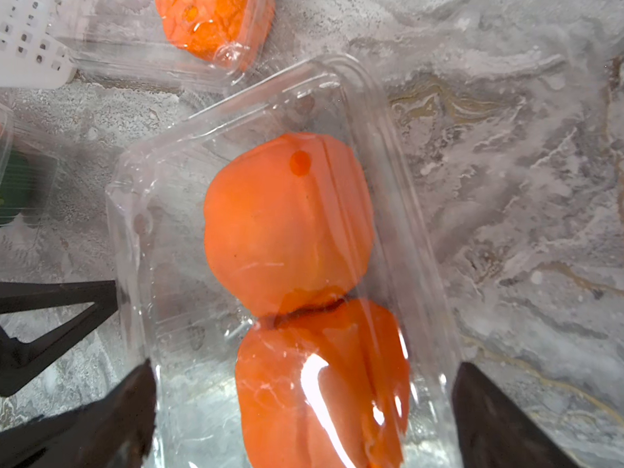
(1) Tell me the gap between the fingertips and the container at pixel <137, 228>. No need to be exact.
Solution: approximately 19 centimeters
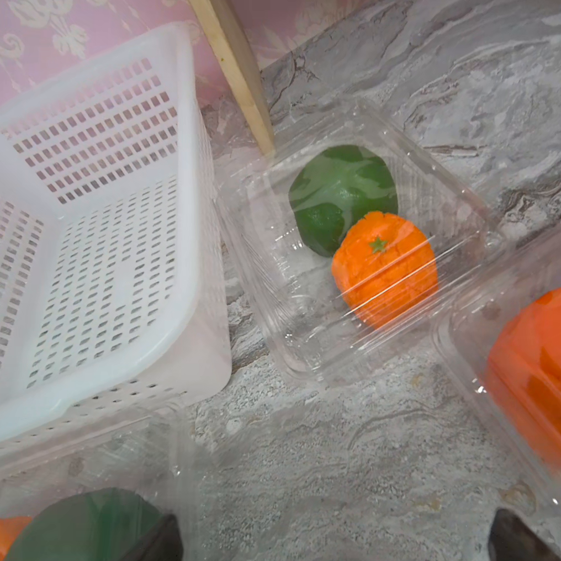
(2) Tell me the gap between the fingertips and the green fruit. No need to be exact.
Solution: approximately 18 centimeters
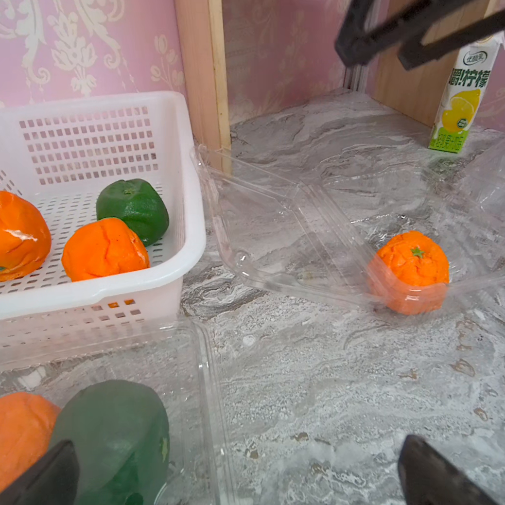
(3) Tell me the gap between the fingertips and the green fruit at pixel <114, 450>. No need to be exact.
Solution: approximately 10 centimeters
